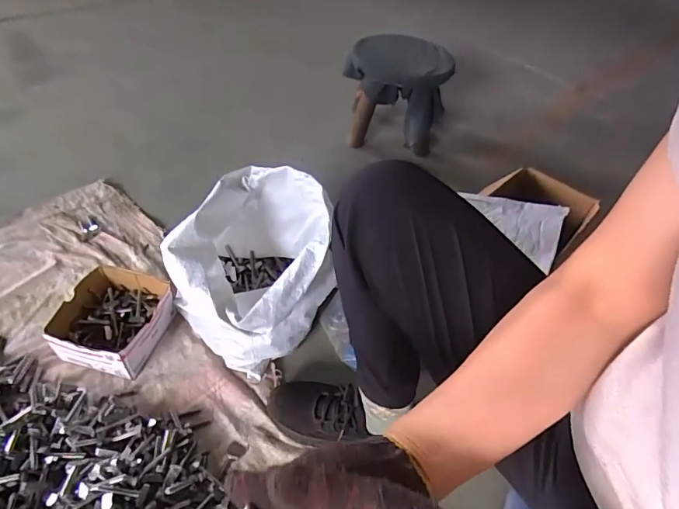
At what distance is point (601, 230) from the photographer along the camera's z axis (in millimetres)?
302

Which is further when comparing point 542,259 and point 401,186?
point 542,259

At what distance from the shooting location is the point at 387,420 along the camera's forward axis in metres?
0.570

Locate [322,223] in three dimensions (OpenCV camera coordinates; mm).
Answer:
(-27, -48, 673)

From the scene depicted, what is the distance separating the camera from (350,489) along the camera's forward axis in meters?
0.255

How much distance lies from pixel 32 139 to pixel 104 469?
1511 mm

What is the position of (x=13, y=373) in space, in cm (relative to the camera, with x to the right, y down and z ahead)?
(-50.7, 18.5, 67.2)

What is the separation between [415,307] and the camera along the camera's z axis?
1.462 feet

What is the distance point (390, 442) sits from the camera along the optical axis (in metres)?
0.299

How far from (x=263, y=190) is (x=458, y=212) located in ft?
1.164

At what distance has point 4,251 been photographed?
2.734 ft

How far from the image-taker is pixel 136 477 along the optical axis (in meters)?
0.563

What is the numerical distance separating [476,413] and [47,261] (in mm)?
845

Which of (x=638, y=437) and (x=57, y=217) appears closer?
(x=638, y=437)

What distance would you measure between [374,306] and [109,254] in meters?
0.638

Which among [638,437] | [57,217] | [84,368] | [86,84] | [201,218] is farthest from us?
[86,84]

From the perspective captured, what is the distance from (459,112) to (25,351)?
4.044ft

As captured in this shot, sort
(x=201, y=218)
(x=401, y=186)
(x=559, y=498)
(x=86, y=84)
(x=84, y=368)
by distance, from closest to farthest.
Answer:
(x=559, y=498) → (x=401, y=186) → (x=201, y=218) → (x=84, y=368) → (x=86, y=84)

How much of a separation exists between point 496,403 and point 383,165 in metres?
0.246

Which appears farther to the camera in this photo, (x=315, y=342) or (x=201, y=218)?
(x=315, y=342)

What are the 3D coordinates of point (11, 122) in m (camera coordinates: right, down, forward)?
(-1.162, -0.466, 1.531)

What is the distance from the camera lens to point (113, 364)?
0.654 m

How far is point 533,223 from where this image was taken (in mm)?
739
